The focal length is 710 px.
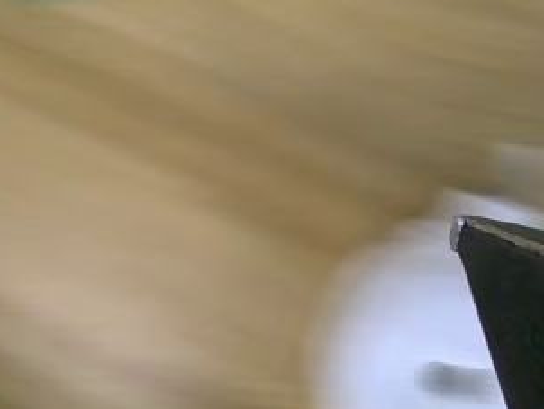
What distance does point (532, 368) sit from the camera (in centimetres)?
9.1

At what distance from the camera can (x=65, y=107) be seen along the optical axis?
243 millimetres

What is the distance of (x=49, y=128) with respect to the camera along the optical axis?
0.796ft

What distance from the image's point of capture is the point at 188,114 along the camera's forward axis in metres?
0.24

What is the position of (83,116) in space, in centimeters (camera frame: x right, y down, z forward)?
(-6.6, -3.1, 24.3)

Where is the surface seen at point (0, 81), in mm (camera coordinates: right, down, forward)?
(-97, -44, 241)

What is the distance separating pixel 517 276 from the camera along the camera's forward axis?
0.09 m

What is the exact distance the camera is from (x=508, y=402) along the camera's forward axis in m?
0.10

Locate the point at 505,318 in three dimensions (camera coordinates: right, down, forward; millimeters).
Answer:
(29, 14, 97)

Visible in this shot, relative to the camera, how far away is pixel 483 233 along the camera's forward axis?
4.03 inches

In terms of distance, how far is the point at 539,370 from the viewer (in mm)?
89

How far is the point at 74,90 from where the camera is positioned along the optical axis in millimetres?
242
